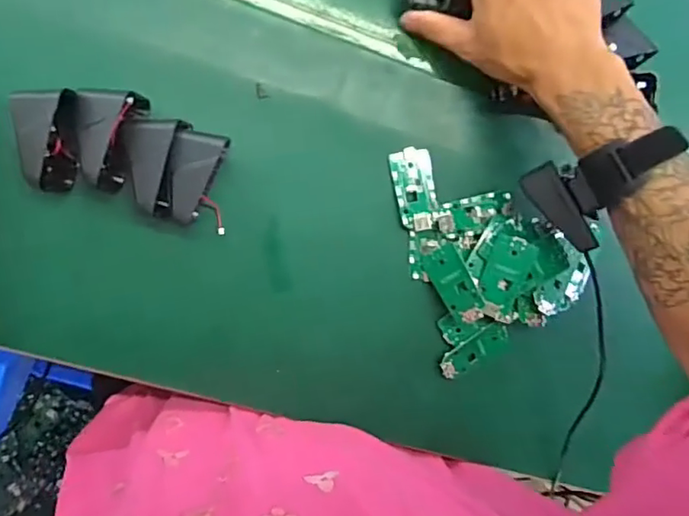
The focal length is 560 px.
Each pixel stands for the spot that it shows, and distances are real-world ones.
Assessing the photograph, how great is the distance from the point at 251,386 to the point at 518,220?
0.26 meters

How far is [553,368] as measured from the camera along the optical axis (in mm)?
479

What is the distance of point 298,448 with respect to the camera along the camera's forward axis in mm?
393

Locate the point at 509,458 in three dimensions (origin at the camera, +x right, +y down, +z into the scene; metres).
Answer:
(0.147, 0.179, 0.503)

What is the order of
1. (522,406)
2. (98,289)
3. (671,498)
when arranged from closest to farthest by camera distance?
1. (671,498)
2. (98,289)
3. (522,406)

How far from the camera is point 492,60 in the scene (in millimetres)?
406

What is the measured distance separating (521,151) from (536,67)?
8.5cm

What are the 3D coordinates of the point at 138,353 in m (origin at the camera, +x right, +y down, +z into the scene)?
(-0.157, 0.073, 0.418)

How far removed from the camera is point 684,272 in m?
0.35

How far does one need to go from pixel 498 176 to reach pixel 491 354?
14.9cm

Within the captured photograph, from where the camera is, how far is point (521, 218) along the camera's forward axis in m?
0.46

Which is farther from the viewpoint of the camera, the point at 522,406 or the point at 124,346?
the point at 522,406

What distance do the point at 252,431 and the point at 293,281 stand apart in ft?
0.39

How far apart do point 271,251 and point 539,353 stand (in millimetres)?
241

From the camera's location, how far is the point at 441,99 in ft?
1.47

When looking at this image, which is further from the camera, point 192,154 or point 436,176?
point 436,176

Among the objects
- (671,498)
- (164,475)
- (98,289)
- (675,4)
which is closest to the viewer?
(671,498)

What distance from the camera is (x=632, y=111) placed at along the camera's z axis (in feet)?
1.21

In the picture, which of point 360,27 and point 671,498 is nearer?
point 671,498

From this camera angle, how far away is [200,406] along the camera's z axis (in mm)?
450

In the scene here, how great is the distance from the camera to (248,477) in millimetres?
338

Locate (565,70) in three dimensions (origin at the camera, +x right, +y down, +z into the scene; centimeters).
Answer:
(15.0, -12.7, 38.4)

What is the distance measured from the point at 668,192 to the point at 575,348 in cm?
16.1
